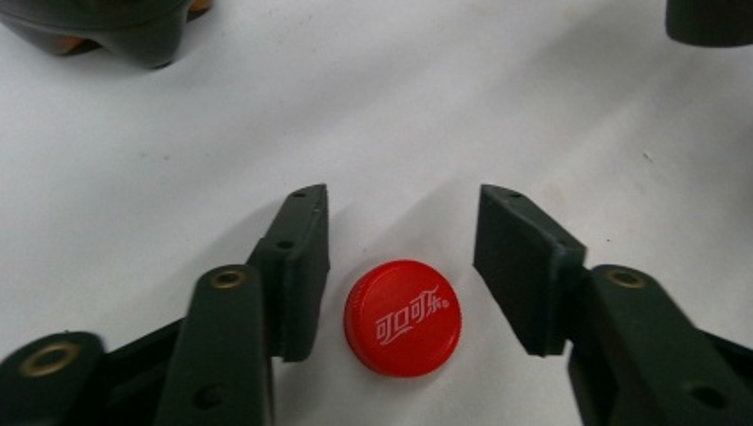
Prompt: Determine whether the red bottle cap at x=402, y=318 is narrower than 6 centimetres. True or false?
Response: true

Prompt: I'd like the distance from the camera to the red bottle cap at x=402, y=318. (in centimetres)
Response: 10.6

